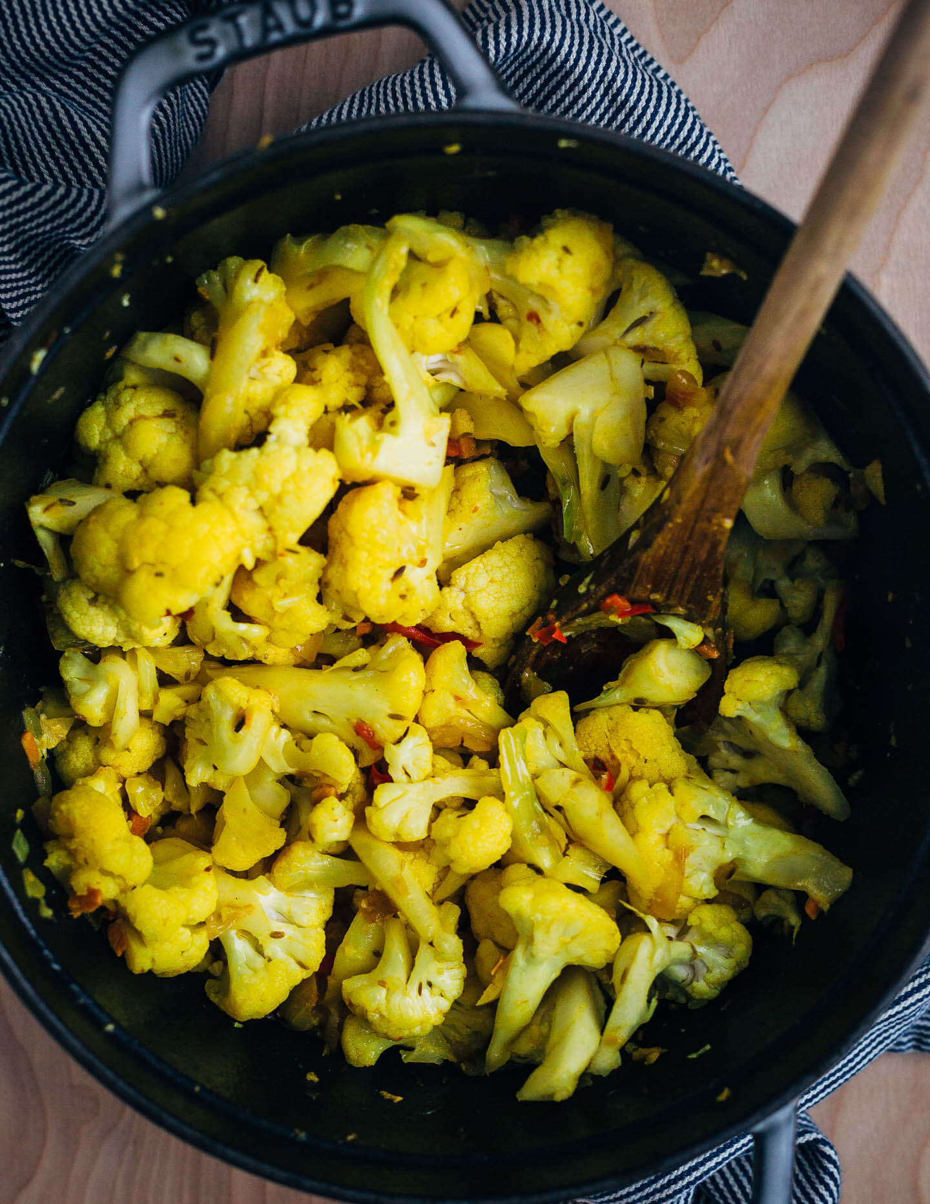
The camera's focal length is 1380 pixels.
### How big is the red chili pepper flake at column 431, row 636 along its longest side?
1.1 in

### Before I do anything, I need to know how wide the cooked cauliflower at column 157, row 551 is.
1.7 in

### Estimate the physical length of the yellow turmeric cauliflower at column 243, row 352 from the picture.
1.8 in

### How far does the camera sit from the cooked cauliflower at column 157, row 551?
13.2 in

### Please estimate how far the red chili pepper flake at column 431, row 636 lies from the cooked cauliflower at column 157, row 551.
3.4 in

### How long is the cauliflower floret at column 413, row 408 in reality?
2.4 in

